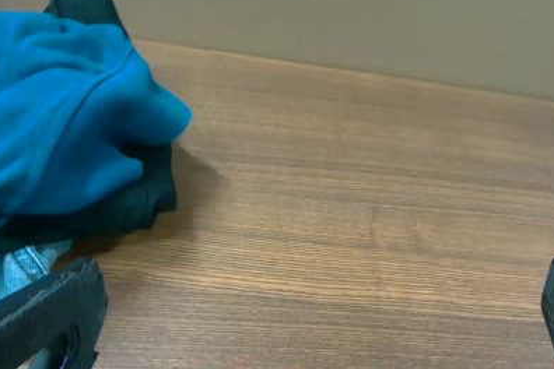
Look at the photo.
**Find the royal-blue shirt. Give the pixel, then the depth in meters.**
(13, 112), 0.25 m

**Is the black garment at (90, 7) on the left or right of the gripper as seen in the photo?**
Relative to the end effector, the black garment at (90, 7) falls on the left.

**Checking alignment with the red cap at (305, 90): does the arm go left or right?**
There isn't a red cap in this view.

